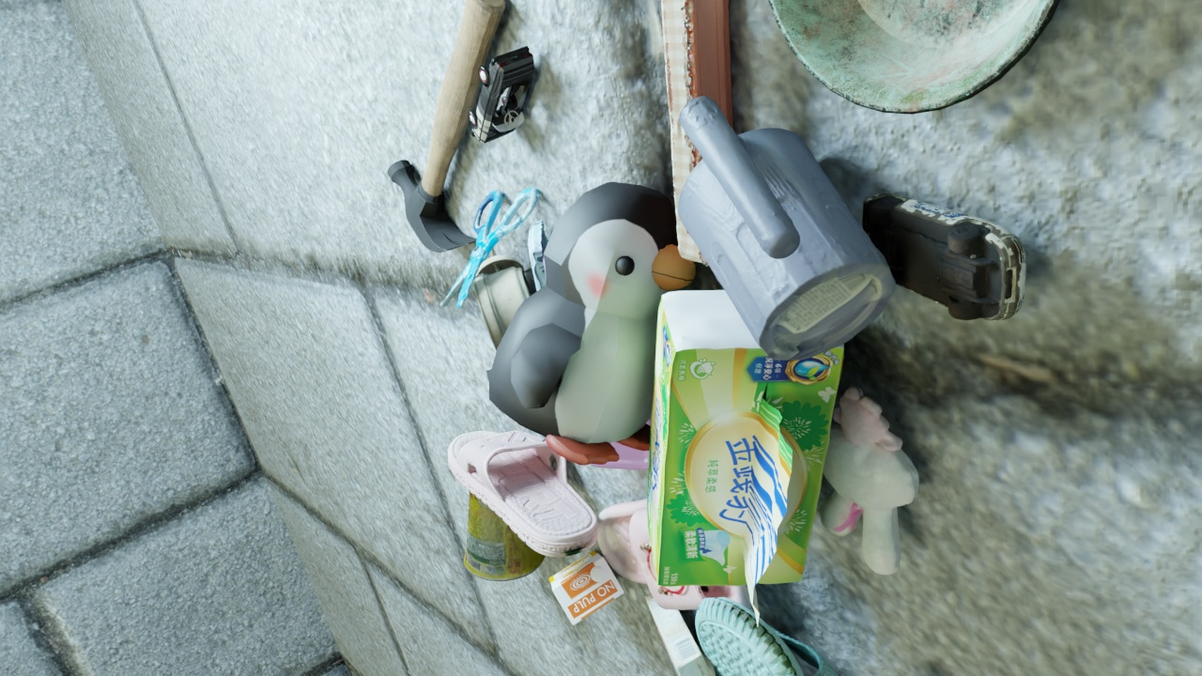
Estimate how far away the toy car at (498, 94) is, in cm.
70.0
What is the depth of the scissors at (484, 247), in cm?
77.9
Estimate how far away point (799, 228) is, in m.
0.42
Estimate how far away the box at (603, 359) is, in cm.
74.9
